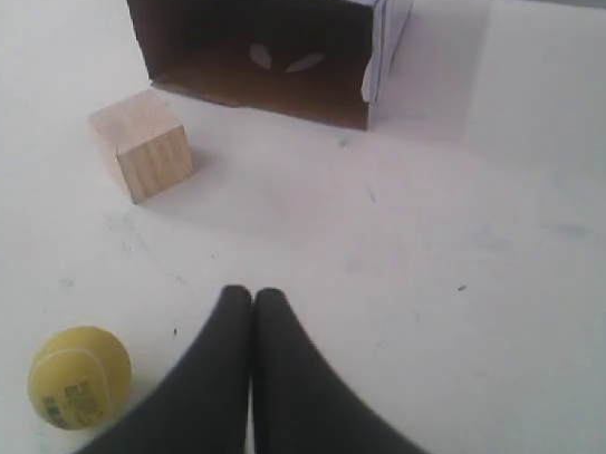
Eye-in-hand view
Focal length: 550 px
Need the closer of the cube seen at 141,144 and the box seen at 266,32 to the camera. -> The cube
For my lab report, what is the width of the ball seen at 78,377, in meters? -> 0.058 meters
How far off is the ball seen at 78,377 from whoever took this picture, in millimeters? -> 309 millimeters
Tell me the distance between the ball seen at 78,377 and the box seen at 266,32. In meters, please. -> 0.441 meters
